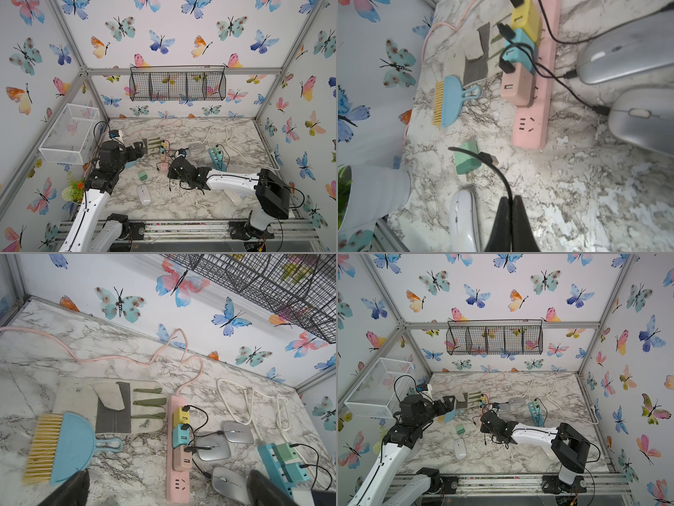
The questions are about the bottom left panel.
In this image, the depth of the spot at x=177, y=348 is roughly 61.1 centimeters.
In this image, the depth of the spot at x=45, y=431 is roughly 29.5 centimeters.
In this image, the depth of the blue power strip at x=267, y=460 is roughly 47.6 centimeters.
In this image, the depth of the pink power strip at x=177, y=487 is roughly 32.5 centimeters.
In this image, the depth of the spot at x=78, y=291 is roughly 48.2 centimeters.
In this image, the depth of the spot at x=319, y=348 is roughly 67.2 centimeters.
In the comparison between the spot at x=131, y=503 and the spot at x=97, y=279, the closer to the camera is the spot at x=131, y=503.
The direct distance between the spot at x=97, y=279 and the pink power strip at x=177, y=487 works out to 53.4 centimeters.
